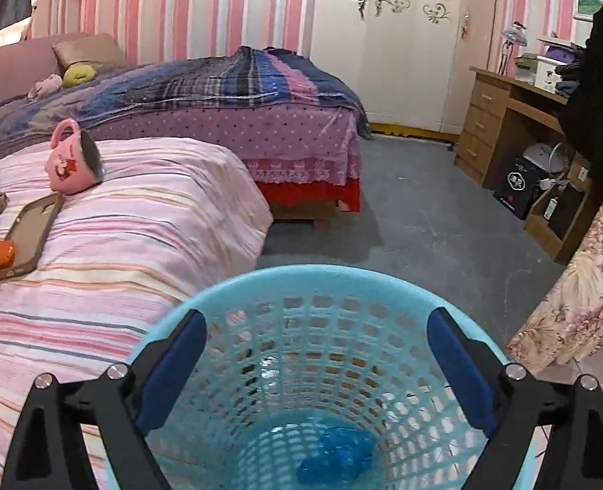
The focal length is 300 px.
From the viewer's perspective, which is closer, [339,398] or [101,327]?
[101,327]

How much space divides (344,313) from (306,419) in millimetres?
189

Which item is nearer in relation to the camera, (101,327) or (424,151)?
(101,327)

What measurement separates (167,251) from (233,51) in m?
2.71

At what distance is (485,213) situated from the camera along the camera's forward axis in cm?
134.8

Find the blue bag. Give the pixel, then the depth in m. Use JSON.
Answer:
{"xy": [336, 457], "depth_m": 0.287}

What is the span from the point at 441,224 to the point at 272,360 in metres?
1.19

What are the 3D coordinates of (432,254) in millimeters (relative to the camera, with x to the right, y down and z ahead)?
(501, 43, 1058)

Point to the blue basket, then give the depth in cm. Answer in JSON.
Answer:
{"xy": [266, 284], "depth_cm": 21.5}

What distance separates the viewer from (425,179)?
1611mm

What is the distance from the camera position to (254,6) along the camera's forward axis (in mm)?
1993

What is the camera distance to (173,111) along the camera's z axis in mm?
773

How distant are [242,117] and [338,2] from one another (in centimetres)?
161.1

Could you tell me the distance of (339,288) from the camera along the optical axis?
0.23 m

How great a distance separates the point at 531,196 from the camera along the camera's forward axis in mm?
1246

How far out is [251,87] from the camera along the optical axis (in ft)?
2.73

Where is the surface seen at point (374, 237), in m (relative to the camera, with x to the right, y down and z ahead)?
(0.282, -0.027, 1.122)

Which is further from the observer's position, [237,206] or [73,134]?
[237,206]

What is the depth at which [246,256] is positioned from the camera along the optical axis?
1.459ft
